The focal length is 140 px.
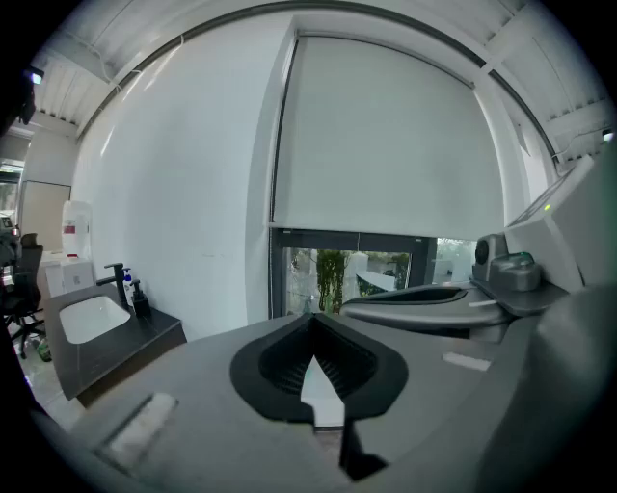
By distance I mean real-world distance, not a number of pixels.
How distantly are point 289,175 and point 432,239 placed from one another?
0.749 m

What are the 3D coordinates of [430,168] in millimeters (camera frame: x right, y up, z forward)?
(569, 357, 522)

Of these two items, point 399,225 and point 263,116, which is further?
point 399,225

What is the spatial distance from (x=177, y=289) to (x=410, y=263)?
3.616 feet

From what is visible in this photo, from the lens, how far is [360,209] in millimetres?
551

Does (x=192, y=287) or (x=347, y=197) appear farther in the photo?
(x=347, y=197)

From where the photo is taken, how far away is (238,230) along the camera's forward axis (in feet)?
1.280

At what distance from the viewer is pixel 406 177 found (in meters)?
0.533

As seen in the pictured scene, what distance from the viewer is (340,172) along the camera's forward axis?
1.777ft

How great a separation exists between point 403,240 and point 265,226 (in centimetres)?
64.2

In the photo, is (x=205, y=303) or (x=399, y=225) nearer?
(x=205, y=303)

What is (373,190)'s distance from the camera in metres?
0.543

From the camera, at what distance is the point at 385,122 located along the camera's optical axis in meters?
0.513

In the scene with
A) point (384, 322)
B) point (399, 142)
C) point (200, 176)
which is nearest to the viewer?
point (384, 322)

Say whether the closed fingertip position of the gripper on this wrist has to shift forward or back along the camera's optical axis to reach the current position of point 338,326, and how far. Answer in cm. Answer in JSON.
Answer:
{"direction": "back", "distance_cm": 2.8}

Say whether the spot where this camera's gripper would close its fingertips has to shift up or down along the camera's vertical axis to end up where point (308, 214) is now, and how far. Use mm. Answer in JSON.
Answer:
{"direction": "up", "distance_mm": 172}

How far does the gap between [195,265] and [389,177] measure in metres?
0.805

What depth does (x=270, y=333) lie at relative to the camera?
2.80 inches

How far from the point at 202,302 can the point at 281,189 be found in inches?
20.16

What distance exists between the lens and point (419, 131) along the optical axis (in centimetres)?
50.6

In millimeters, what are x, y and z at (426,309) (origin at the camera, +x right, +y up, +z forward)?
(63, -35, 62)

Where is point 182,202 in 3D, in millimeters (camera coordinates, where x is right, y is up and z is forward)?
(-428, 141, 389)

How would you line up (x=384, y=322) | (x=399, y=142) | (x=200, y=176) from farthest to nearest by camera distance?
1. (x=399, y=142)
2. (x=200, y=176)
3. (x=384, y=322)

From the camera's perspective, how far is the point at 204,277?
40.5 cm

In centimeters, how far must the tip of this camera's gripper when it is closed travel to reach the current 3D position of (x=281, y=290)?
71.3

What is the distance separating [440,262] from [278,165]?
0.924 m

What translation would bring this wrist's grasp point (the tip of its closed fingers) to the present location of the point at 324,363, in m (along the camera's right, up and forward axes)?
(0.003, -0.035, -0.020)
